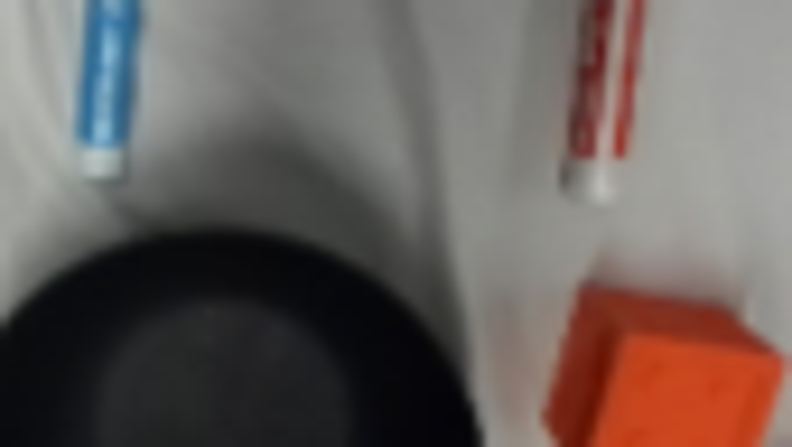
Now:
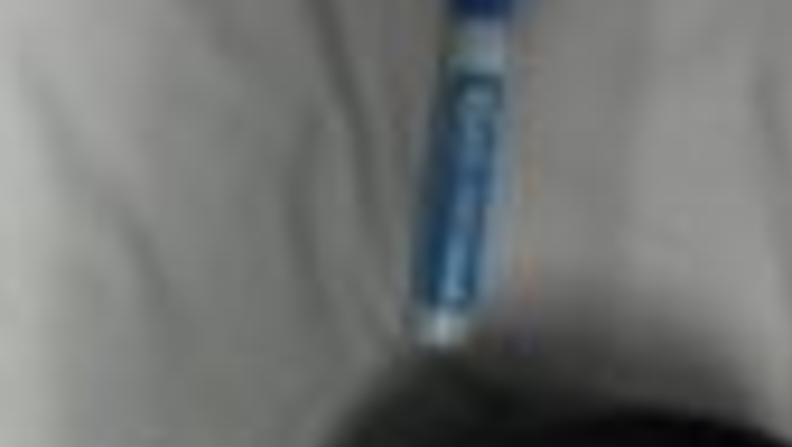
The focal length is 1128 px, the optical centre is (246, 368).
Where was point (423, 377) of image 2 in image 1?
[91, 208]
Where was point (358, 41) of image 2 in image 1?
out of view
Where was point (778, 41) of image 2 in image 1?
out of view
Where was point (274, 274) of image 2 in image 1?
out of view
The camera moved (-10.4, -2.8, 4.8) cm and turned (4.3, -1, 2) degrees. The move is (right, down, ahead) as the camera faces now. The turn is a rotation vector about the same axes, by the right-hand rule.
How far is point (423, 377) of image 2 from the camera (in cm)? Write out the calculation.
Match in image 1: (91, 208)
Lens distortion: small
Corrected for the turn = (91, 208) rotated by (-4.3, 1, -2) degrees = (108, 299)
Shift in x = 108 - 423 = -315 px
Pixels from centre = 108 - 246 = -138 px
Depth = (focal length * move right - pixels from centre * move ahead) / shift = (1128 * (-10.4) - (-138) * 4.8) / (-315) = (-11731.2 - (-662.4)) / (-315) = -11068.8 / (-315) = 35.1 cm
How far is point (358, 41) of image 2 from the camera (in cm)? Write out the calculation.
Match in image 1: out of view, so can't triangulate
Estimated depth ~ 32.8 cm
